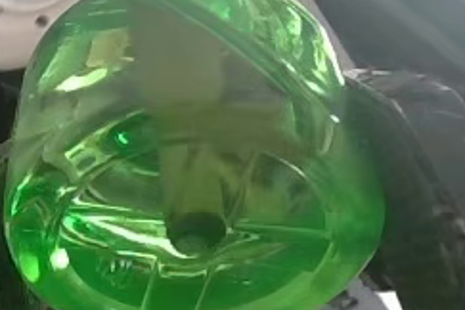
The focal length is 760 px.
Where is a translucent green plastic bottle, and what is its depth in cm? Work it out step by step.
Position in the image: (196, 196)
Endpoints: (6, 214), (340, 102)
Size in pixels = sqrt((340 - 6)^2 + (214 - 102)^2) = 352 px
Real size ≈ 4.1 cm
Distance = focal length * real size / size in pixels = 760 * 4.1 / 352 = 8.9 cm
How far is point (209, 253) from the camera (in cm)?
9.2
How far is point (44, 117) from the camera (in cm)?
9.1
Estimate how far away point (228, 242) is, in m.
0.092
